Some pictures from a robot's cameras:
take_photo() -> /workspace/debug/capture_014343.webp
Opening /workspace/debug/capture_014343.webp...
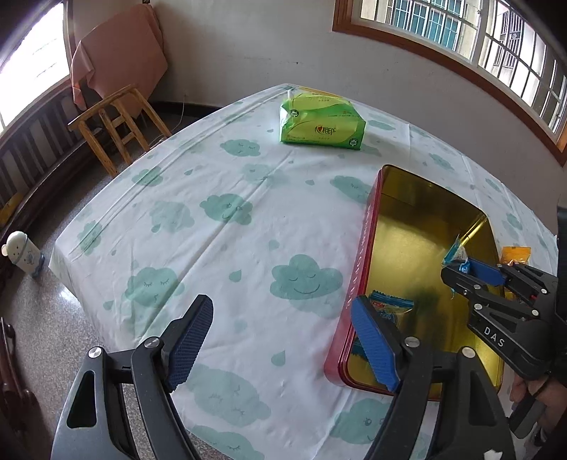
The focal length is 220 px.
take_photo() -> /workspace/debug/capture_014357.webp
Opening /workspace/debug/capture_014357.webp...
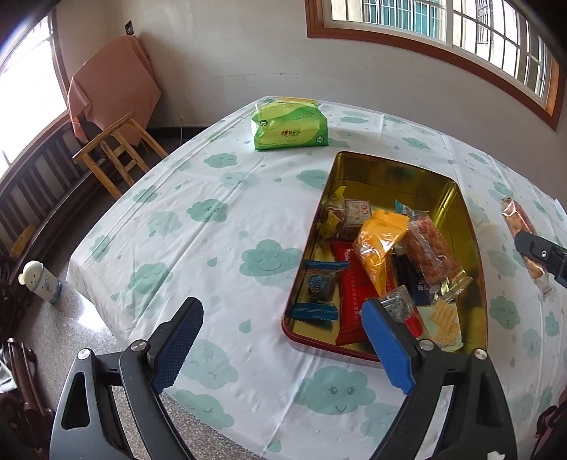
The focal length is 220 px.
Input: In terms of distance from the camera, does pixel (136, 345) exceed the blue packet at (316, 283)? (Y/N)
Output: N
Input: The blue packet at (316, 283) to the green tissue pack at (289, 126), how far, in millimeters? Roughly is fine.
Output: 279
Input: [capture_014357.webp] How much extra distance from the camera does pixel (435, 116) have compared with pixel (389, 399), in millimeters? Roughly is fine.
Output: 666
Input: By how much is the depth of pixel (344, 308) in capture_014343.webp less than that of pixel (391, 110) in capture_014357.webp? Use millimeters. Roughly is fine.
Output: 738
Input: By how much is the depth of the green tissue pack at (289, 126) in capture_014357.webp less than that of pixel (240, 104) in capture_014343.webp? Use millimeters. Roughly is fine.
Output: 90
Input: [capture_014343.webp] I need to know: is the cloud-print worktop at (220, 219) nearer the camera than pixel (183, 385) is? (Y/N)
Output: N
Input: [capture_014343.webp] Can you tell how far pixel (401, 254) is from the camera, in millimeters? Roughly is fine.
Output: 217
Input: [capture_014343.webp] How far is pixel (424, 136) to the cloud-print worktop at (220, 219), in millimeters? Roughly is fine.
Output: 510
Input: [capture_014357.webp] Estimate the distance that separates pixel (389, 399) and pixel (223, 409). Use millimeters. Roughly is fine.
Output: 142
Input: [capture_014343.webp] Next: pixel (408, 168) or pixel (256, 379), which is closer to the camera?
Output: pixel (256, 379)
